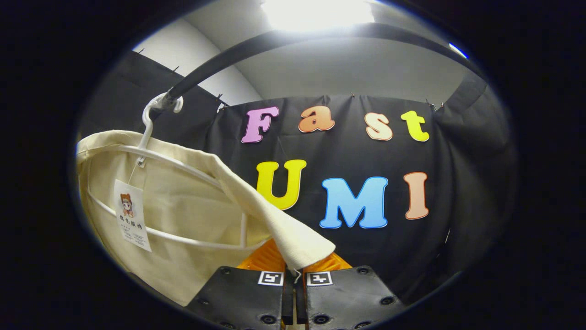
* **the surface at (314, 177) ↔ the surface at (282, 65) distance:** 7.2 ft.
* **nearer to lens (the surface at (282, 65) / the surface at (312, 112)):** The surface at (312, 112).
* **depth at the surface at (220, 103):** 4.1 ft.
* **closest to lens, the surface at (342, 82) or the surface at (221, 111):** The surface at (221, 111).
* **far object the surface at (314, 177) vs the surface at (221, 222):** The surface at (314, 177).
